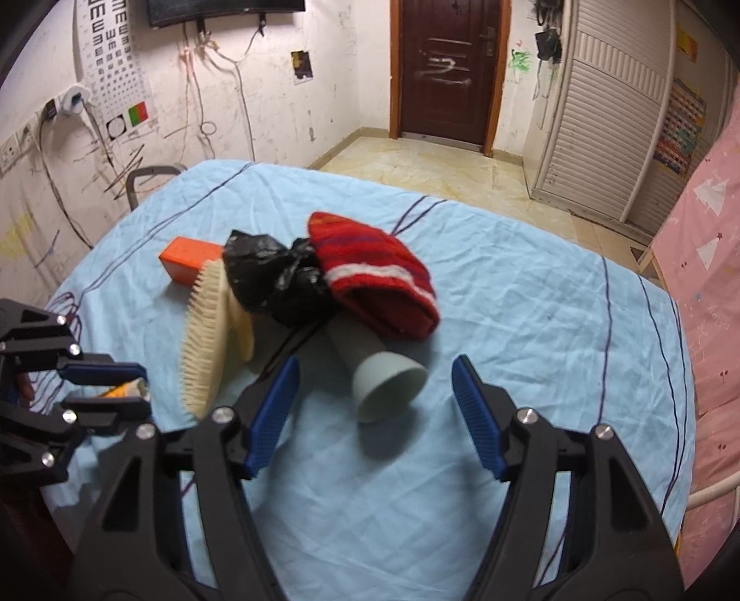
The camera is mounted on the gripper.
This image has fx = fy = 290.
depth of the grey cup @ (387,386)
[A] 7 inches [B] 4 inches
B

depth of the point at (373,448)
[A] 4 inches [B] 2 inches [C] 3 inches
A

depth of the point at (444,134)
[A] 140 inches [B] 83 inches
B

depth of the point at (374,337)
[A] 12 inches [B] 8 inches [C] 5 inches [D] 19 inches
C

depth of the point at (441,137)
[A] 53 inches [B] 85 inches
B

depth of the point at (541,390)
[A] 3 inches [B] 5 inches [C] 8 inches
B

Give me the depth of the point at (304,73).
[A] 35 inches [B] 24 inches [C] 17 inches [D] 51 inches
D

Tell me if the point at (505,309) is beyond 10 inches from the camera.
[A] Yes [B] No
B

